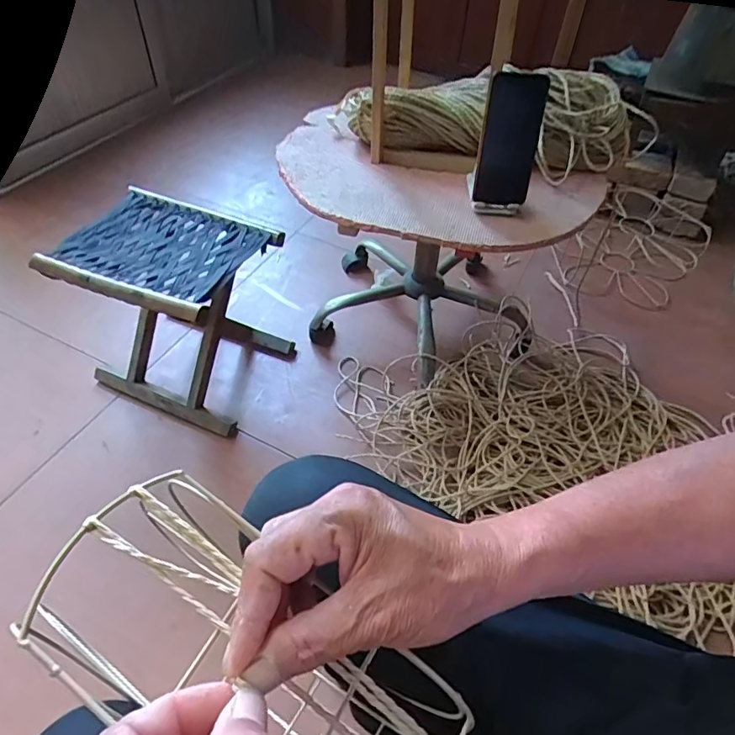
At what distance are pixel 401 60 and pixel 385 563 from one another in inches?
30.91

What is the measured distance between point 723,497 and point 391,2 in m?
0.713

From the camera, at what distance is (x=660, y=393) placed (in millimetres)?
1087

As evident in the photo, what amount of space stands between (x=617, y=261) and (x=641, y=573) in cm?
117.8

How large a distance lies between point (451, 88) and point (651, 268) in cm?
81.0

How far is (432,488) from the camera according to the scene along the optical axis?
2.921 feet

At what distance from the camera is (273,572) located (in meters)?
0.236

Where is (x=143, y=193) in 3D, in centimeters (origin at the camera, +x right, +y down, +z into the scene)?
(-39.3, -30.5, 89.8)

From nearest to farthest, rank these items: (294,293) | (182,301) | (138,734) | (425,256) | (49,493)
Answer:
(138,734) → (182,301) → (49,493) → (425,256) → (294,293)

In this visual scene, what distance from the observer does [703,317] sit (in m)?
1.212

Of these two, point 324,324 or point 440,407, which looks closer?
point 440,407

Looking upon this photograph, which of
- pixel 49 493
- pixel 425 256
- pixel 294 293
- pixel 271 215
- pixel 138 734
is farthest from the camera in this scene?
pixel 271 215

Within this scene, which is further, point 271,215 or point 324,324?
point 271,215

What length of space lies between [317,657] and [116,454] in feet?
2.602

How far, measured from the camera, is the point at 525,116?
2.272 feet

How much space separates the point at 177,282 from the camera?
77.0cm

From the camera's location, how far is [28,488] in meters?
0.873

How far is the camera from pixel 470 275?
1225 mm

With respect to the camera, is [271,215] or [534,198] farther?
[271,215]

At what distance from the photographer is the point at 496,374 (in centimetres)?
104.6

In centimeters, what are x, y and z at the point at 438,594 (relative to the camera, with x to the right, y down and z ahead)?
(3.4, 10.9, 24.5)

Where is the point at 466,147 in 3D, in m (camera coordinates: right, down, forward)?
(0.153, -0.340, 0.792)

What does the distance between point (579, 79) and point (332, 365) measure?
2.131 ft
